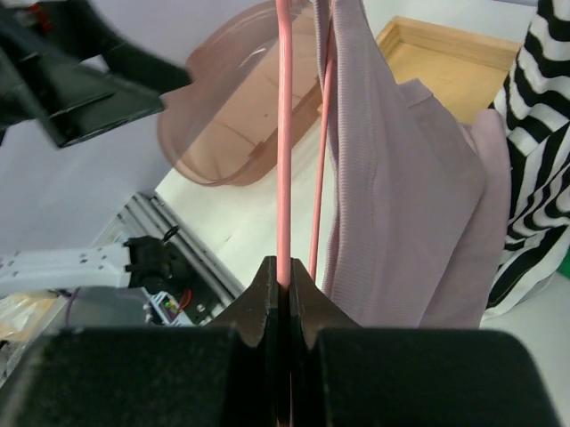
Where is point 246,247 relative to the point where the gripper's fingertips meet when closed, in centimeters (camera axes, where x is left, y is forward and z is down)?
(7.9, 52.3, 3.9)

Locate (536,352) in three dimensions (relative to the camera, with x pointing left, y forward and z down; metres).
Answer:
(-0.305, 0.424, 0.167)

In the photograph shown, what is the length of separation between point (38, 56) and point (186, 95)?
1.955 feet

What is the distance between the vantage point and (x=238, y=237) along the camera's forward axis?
690 millimetres

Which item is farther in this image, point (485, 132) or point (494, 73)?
point (494, 73)

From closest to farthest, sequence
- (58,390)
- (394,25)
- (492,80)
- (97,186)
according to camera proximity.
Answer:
(58,390), (492,80), (394,25), (97,186)

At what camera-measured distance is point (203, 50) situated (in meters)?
0.787

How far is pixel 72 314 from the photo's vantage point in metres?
0.821

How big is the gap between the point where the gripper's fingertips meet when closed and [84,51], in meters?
0.299

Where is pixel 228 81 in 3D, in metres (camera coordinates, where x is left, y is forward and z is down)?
(0.148, 0.854, -0.334)

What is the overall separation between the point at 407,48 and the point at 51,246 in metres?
0.894

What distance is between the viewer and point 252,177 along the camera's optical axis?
661 mm

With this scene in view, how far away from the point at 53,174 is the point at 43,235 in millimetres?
153

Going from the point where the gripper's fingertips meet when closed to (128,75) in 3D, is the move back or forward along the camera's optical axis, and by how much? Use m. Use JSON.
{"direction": "forward", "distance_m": 0.188}

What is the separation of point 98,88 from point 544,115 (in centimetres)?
48.1

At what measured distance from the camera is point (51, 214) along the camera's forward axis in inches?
30.39

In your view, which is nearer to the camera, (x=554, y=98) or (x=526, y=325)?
(x=554, y=98)

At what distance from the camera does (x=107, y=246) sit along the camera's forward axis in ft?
1.886

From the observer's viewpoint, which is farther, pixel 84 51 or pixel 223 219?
pixel 223 219

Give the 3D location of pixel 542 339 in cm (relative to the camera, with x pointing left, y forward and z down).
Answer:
(-31.4, 42.6, 15.1)

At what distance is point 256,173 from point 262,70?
33.2cm

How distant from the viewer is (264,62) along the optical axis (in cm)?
84.9

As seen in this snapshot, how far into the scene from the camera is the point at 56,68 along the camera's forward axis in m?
0.239

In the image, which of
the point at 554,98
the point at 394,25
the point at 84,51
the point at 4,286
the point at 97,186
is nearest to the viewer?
the point at 84,51

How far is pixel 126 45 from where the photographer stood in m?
0.322

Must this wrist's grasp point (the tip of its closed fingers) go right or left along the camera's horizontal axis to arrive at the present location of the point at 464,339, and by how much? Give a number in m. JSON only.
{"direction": "right", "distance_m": 0.019}

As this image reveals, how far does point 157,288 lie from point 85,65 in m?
0.479
